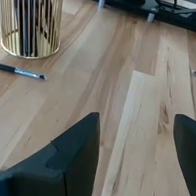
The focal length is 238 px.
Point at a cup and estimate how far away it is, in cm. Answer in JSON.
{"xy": [31, 10], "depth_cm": 28.4}
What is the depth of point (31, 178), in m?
0.038
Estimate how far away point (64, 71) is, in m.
0.315
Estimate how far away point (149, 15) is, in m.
0.485
